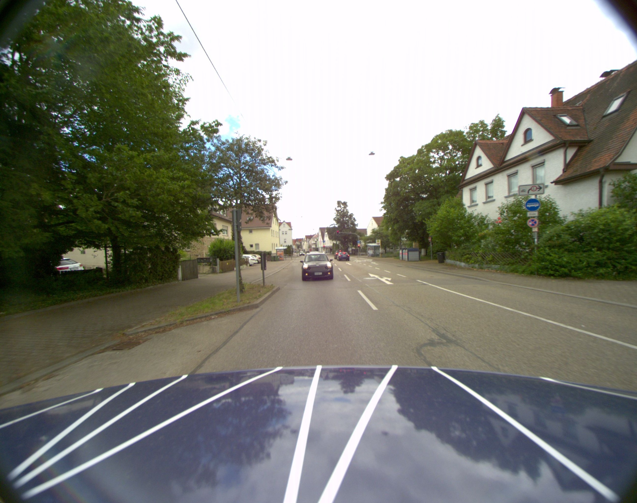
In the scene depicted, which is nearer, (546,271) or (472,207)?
(546,271)

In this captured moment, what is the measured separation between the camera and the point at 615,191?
9.90 metres

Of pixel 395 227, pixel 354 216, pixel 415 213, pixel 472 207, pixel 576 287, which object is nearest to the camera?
pixel 576 287

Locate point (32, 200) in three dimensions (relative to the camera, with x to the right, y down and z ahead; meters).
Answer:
(-6.07, -1.14, 4.74)

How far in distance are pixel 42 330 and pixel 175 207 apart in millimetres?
4070

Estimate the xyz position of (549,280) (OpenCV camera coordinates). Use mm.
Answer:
(10013, 1146, 9755)

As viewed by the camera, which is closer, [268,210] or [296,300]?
[296,300]

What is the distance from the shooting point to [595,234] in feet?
28.7

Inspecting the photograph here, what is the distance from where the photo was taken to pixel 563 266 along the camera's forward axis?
30.5 ft

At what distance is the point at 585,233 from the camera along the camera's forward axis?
8.85 m

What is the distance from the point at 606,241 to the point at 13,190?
59.9 feet

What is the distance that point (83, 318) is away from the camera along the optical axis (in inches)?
235

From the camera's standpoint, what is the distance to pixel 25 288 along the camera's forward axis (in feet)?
22.8

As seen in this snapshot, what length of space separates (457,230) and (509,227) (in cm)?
408

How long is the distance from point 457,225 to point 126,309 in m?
19.1

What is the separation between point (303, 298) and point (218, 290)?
4618 mm

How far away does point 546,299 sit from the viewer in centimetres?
755

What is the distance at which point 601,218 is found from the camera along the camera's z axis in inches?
391

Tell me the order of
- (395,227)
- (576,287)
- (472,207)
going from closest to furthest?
(576,287)
(472,207)
(395,227)

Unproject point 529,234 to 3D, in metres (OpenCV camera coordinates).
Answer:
(10.53, -0.96, 11.21)

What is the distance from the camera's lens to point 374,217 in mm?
78533

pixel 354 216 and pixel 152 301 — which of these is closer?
pixel 152 301

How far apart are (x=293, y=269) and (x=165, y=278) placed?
13.0 meters
